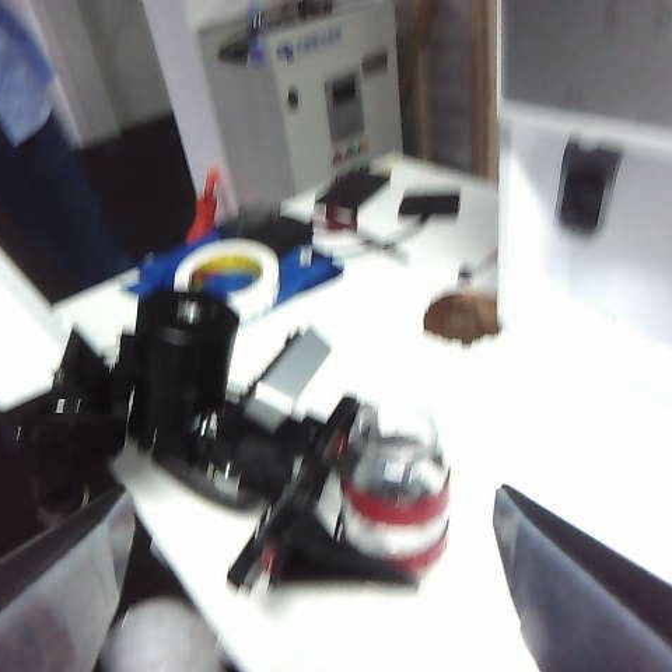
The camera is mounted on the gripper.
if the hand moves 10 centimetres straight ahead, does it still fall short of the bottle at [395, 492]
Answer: Yep.
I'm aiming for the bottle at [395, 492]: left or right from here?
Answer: Aligning the TCP with the bottle at [395, 492] requires a shift to the right.
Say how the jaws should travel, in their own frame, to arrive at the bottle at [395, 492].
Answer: Using the gripper's own axes, the move from the fingertips to the bottle at [395, 492] is 5.7 centimetres right, 17.7 centimetres down and 19.4 centimetres forward.
